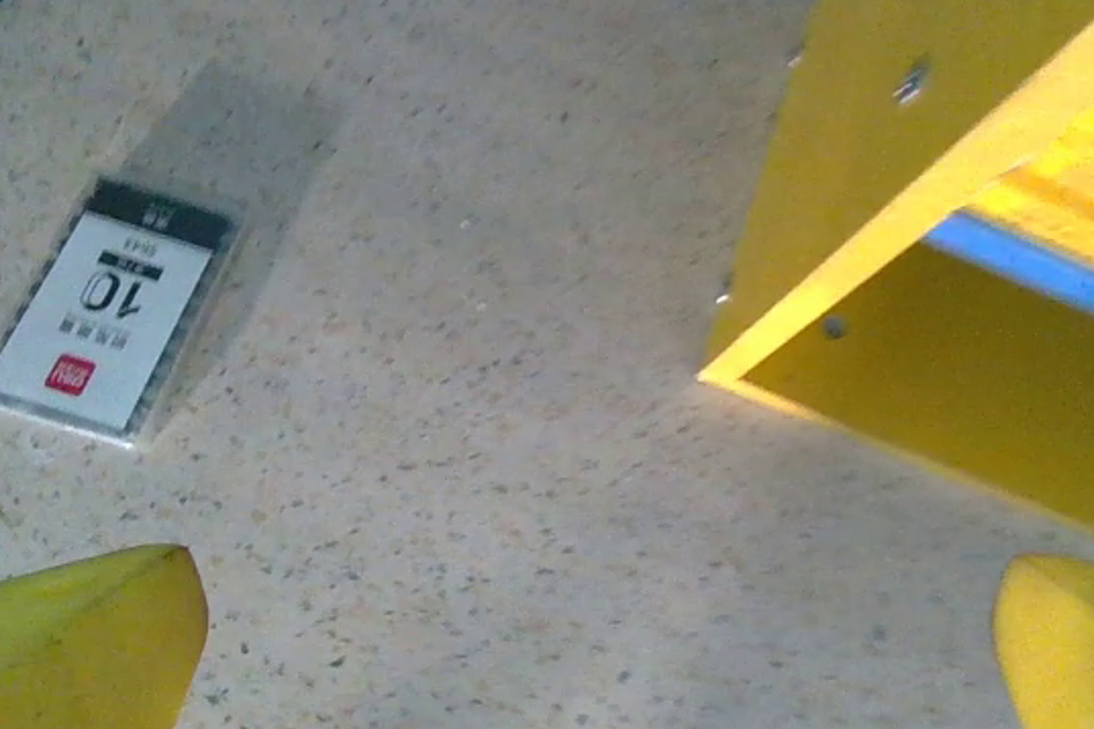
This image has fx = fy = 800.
From the image, the width of the small white-and-black card is estimated at 0.05 m.
In the real world, the longest dimension of the small white-and-black card is about 0.08 m.
